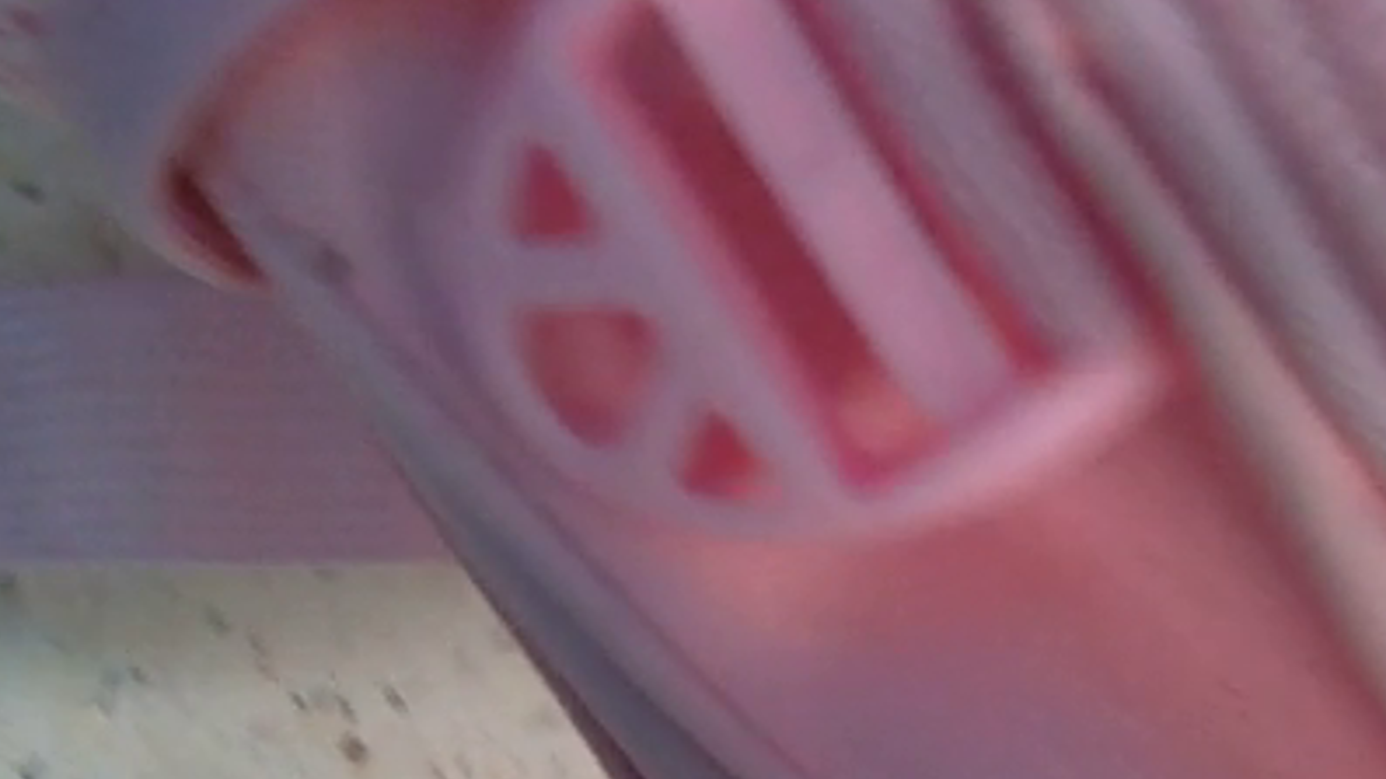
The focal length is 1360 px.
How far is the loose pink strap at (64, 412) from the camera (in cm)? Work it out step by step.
Physical span ≈ 2.7 cm
Endpoints: (62, 276), (68, 563)
Span in the image = √((68 - 62)² + (563 - 276)²) = 287 px
Depth = focal length × physical span / span in the image = 1360 × 2.7 / 287 = 12.8 cm
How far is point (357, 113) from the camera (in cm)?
6.7
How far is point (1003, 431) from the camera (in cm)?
6.7
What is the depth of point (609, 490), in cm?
6.8
